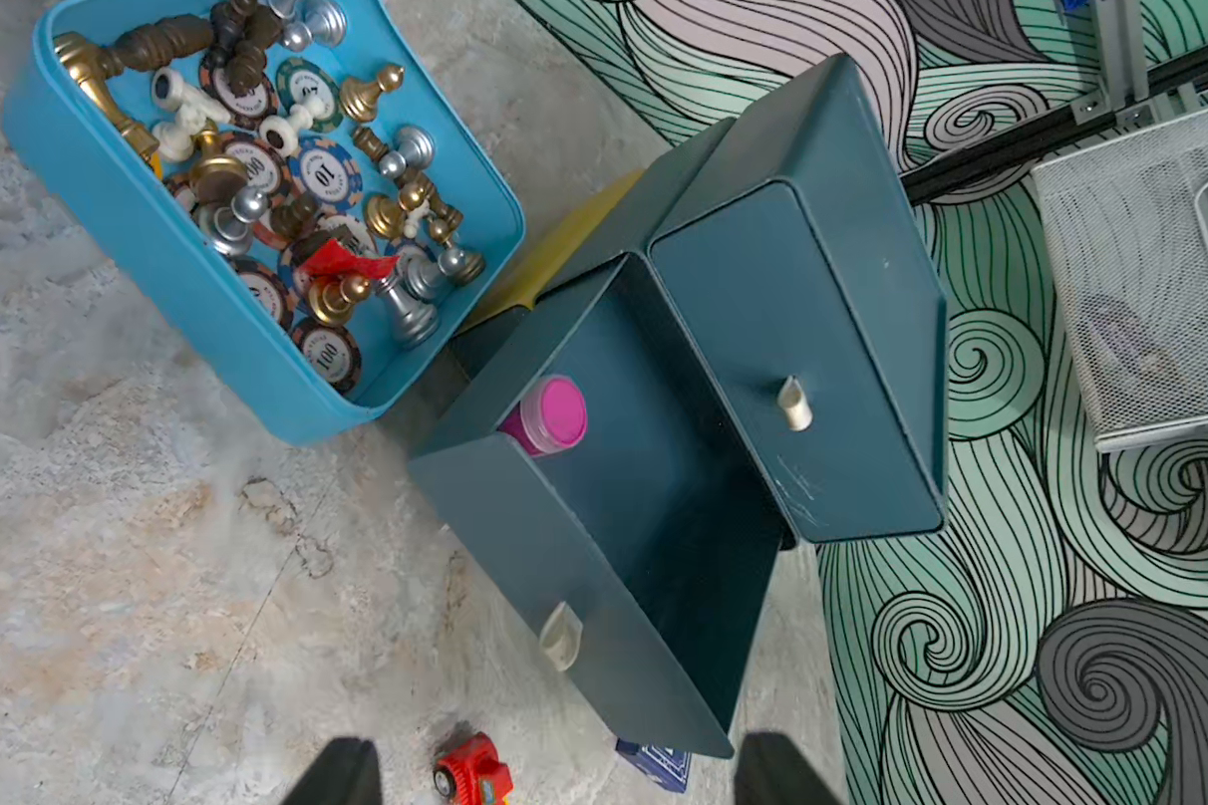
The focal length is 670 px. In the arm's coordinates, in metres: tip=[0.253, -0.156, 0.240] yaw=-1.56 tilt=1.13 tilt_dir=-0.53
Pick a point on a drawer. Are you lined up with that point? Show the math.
Drawer: at (746, 270)
Going straight down, the gripper lands at: (75, 731)
Gap right in the picture ≈ 0.166 m
Gap up in the picture ≈ 0.173 m
Picture right, in the arm's axes = (cos(yaw), sin(yaw)) = (cos(-1.56), sin(-1.56)) = (0.011, -1.000)
Picture up, in the arm's axes = (-sin(yaw), cos(yaw)) = (1.000, 0.011)
Move = gap right × picture right + gap up × picture up = 0.166 × (0.011, -1.000) + 0.173 × (1.000, 0.011) = (0.175, -0.164) m
Goal = tip + move = (0.253, -0.156) + (0.175, -0.164) = (0.428, -0.320) m
Distance to move = √(0.175² + (-0.164)²) = 0.240 m
Lined up (within 0.02 m)? 0.240 ≥ 0.02, so no
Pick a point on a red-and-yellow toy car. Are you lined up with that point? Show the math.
Red-and-yellow toy car: at (473, 777)
Going straight down, the gripper lands at: (75, 731)
Gap right in the picture ≈ 0.172 m
Gap up in the picture ≈ -0.024 m
Picture right, in the arm's axes = (cos(yaw), sin(yaw)) = (cos(-1.56), sin(-1.56)) = (0.011, -1.000)
Picture up, in the arm's axes = (-sin(yaw), cos(yaw)) = (1.000, 0.011)
Move = gap right × picture right + gap up × picture up = 0.172 × (0.011, -1.000) + (-0.024) × (1.000, 0.011) = (-0.022, -0.172) m
Goal = tip + move = (0.253, -0.156) + (-0.022, -0.172) = (0.231, -0.328) m
Distance to move = √((-0.022)² + (-0.172)²) = 0.173 m
Lined up (within 0.02 m)? 0.173 ≥ 0.02, so no
